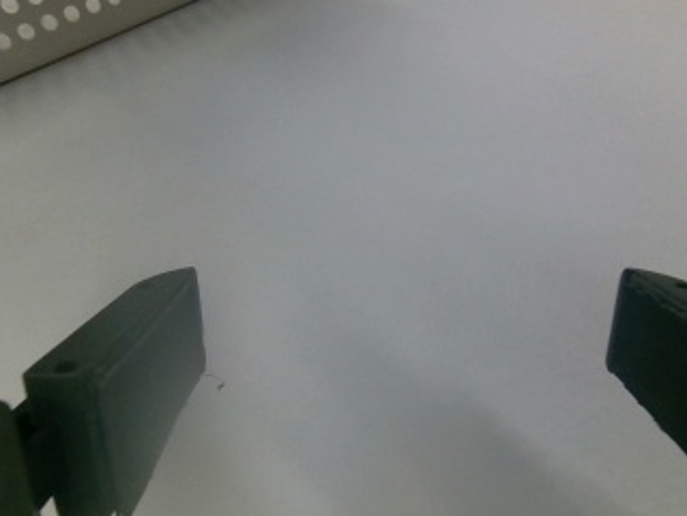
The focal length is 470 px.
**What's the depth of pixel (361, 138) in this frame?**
23.0cm or so.

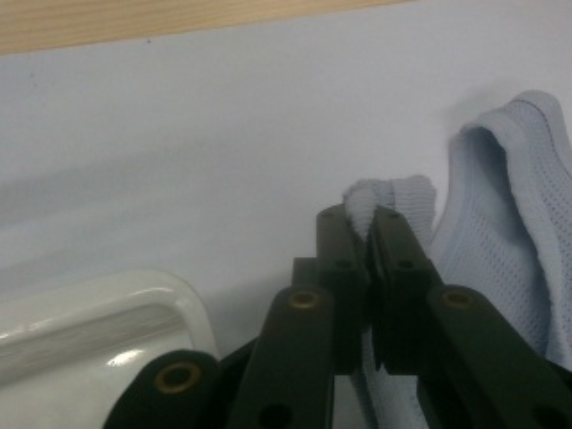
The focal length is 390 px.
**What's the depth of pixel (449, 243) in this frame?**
20.0cm or so.

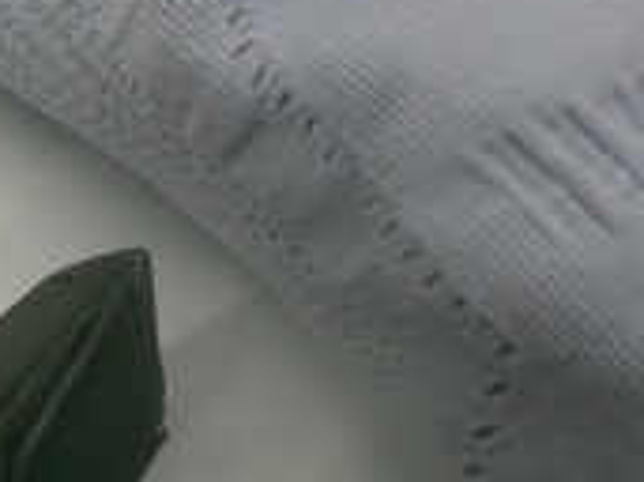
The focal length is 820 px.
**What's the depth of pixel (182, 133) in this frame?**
8.6cm or so.

